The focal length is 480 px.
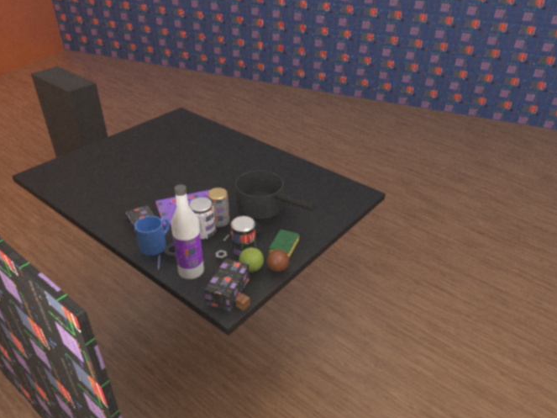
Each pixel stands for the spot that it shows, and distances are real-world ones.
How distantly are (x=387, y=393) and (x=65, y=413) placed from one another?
1.177m

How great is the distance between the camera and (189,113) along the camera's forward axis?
2.344 meters

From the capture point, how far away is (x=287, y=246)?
59.67 inches

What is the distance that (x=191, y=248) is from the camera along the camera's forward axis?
4.484 ft

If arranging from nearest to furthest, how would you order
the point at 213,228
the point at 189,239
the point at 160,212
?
the point at 189,239 → the point at 213,228 → the point at 160,212

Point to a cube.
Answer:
(243, 302)

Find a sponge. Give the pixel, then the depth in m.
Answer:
[285,241], 1.535 m

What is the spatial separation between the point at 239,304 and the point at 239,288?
49 millimetres

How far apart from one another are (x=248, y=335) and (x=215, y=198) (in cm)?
83.0

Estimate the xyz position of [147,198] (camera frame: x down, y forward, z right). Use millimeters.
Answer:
(-37, 1762, -480)

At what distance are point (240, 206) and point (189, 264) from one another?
1.152 feet

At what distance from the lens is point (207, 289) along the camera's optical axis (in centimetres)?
131.4

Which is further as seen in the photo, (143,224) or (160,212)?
(160,212)

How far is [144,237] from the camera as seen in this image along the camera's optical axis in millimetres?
1471

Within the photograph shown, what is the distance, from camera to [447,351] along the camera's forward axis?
6.769ft

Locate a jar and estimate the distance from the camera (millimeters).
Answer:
(204, 216), 1522 millimeters

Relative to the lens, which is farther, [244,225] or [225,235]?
[225,235]

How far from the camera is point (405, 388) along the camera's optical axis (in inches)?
75.48

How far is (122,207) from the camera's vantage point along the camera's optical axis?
171.8 cm

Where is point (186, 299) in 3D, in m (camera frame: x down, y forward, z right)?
(0.258, 1.365, -0.260)
